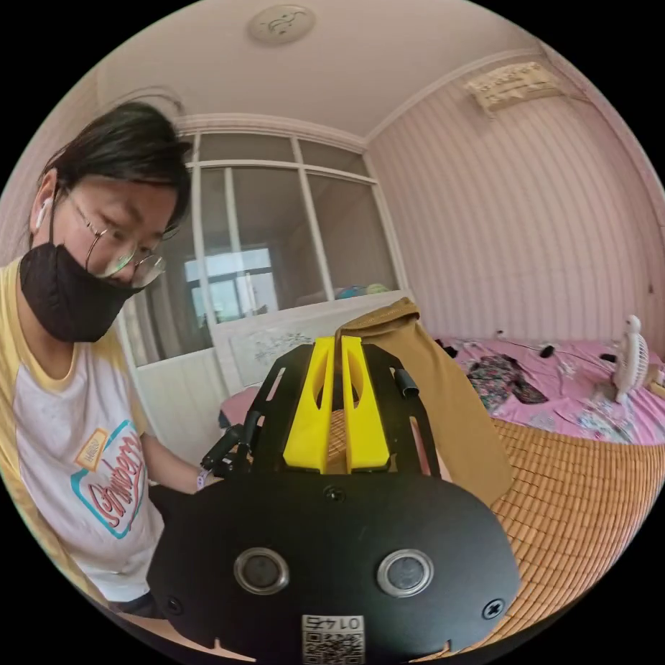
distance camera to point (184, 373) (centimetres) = 114
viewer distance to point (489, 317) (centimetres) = 137
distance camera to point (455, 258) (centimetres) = 148
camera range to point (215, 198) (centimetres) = 122
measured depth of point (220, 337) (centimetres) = 115
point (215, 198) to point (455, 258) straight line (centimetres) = 201
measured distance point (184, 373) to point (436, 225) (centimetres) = 231
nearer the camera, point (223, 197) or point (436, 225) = point (223, 197)
